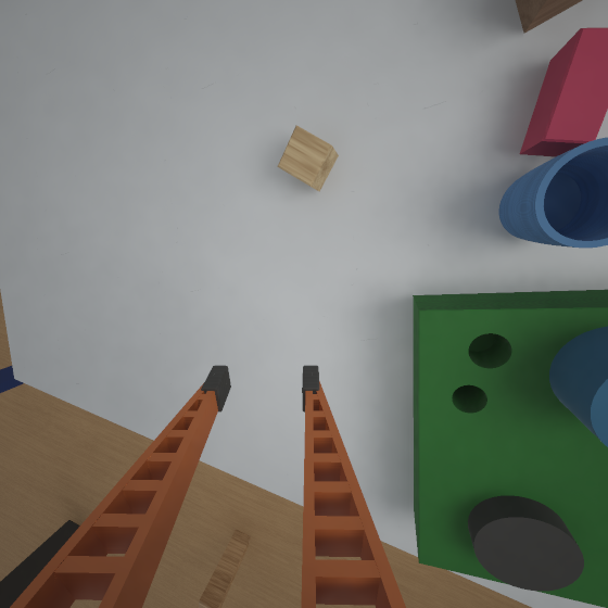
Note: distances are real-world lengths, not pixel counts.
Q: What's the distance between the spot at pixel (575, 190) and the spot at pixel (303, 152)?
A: 15.8 centimeters
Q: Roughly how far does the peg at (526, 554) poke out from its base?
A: 1.4 centimeters
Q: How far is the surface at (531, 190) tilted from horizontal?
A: 90 deg
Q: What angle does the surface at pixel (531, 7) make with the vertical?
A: 0 deg
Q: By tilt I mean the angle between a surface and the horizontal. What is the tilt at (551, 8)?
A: 90 deg
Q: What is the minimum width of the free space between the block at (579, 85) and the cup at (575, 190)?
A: 0.4 centimeters
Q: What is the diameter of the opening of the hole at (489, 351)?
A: 2.1 centimeters
